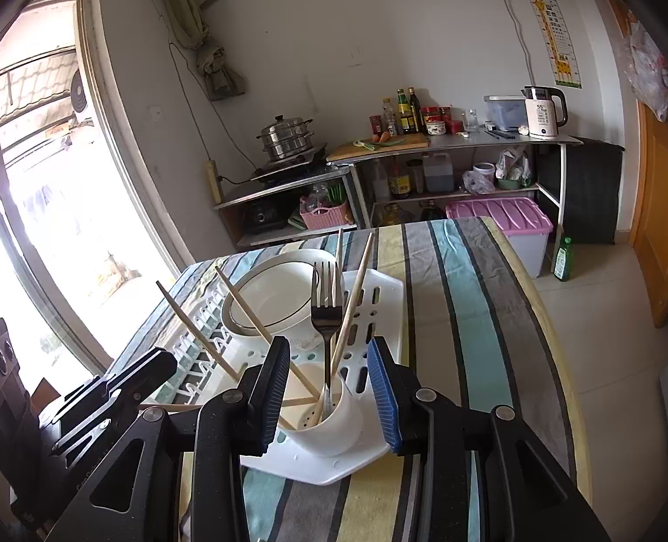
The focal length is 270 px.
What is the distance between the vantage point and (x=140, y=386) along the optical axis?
12.0 centimetres

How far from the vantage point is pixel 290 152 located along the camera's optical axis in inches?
48.13

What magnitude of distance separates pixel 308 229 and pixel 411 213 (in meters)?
0.637

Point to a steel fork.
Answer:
(325, 306)

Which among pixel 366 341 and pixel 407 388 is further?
pixel 366 341

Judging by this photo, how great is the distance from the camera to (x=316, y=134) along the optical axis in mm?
1432

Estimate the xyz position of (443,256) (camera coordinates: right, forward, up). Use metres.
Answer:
(0.169, 0.394, 0.023)

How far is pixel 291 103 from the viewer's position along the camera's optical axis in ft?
4.420

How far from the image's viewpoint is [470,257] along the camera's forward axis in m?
0.371

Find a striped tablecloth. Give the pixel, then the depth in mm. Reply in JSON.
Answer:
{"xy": [468, 315], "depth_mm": 289}

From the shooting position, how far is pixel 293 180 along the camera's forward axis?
1145 millimetres

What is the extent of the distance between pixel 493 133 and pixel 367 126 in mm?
687

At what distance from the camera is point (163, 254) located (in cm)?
112.1

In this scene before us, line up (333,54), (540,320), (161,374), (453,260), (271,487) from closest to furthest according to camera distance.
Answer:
(161,374), (271,487), (540,320), (453,260), (333,54)

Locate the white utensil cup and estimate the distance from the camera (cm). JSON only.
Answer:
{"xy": [329, 426], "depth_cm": 17.1}

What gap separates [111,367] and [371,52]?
168.4cm

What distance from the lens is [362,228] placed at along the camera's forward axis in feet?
4.082

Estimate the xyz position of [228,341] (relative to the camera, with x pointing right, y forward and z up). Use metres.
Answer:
(-0.155, 0.364, -0.103)

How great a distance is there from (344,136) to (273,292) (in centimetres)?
133.4

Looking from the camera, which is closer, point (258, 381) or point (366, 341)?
point (258, 381)
